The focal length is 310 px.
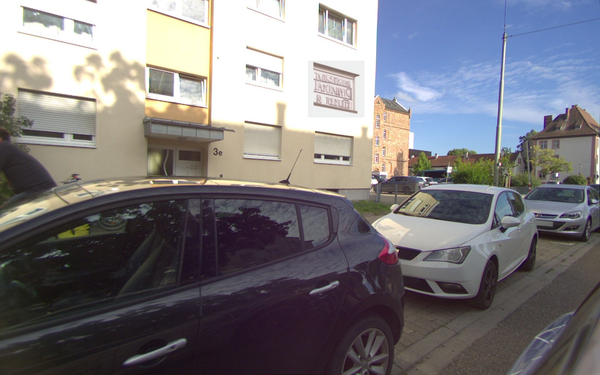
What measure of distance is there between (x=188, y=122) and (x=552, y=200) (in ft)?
37.8

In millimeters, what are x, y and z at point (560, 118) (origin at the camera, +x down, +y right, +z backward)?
(-14357, 60222, -70599)

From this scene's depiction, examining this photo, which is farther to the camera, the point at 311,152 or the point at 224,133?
the point at 311,152

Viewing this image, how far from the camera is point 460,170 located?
25.2m

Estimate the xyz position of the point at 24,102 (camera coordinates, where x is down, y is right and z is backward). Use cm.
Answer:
(-207, -721, -823)

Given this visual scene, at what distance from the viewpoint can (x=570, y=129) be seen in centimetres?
6728

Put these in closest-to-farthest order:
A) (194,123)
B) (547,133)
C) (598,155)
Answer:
(194,123) < (598,155) < (547,133)

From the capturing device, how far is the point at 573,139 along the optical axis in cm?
6629

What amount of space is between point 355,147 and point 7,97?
41.5 ft

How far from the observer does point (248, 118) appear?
1189 centimetres

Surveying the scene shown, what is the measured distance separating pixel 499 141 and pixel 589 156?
65874mm

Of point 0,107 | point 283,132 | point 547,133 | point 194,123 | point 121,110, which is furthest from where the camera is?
point 547,133

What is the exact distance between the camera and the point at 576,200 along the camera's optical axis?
8.57m

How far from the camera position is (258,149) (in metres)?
12.4

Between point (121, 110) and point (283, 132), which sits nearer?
point (121, 110)

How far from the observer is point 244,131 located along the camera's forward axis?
1187cm

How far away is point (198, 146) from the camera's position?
11210 mm

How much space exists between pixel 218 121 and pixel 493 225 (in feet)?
30.9

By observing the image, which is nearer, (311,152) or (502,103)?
(311,152)

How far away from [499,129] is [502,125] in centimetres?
27

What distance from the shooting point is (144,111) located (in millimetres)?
9813

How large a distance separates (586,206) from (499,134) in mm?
12579

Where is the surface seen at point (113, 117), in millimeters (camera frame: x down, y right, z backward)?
(-1898, -5468, -9296)
